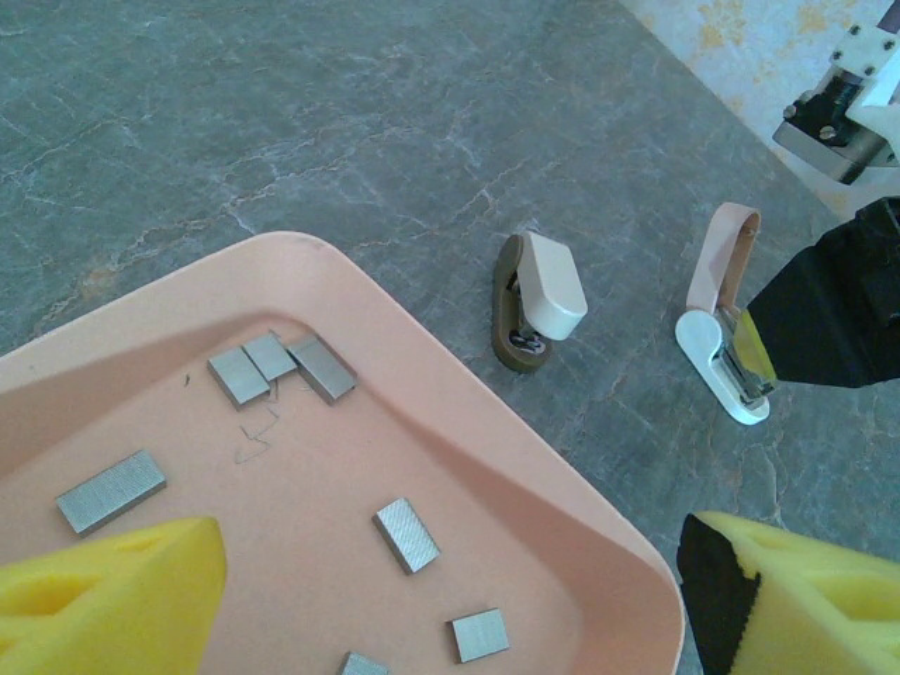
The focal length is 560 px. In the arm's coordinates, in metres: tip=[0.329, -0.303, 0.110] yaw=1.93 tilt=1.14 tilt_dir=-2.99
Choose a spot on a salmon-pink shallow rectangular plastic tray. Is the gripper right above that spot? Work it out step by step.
Salmon-pink shallow rectangular plastic tray: at (117, 383)
Where the gripper would land: (325, 631)
Offset right in the image ≈ -0.076 m
Offset up in the image ≈ 0.060 m
Image right, in the arm's axes = (cos(yaw), sin(yaw)) = (cos(1.93), sin(1.93)) = (-0.352, 0.936)
Image up, in the arm's axes = (-sin(yaw), cos(yaw)) = (-0.936, -0.352)
Move = offset right * image right + offset up * image up = -0.076 * (-0.352, 0.936) + 0.060 * (-0.936, -0.352) = (-0.029, -0.092) m
Goal = tip + move = (0.329, -0.303) + (-0.029, -0.092) = (0.300, -0.395) m
Distance to move = sqrt((-0.029)^2 + (-0.092)^2) = 0.096 m
Lined up (within 0.02 m)? 0.096 >= 0.02, so no
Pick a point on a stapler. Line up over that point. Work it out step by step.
Stapler: at (539, 294)
Where the gripper would land: (325, 631)
Offset right in the image ≈ 0.062 m
Offset up in the image ≈ 0.121 m
Image right, in the arm's axes = (cos(yaw), sin(yaw)) = (cos(1.93), sin(1.93)) = (-0.352, 0.936)
Image up, in the arm's axes = (-sin(yaw), cos(yaw)) = (-0.936, -0.352)
Move = offset right * image right + offset up * image up = 0.062 * (-0.352, 0.936) + 0.121 * (-0.936, -0.352) = (-0.135, 0.015) m
Goal = tip + move = (0.329, -0.303) + (-0.135, 0.015) = (0.194, -0.288) m
Distance to move = sqrt((-0.135)^2 + 0.015^2) = 0.136 m
Lined up before moving (within 0.02 m)? 0.136 >= 0.02, so no
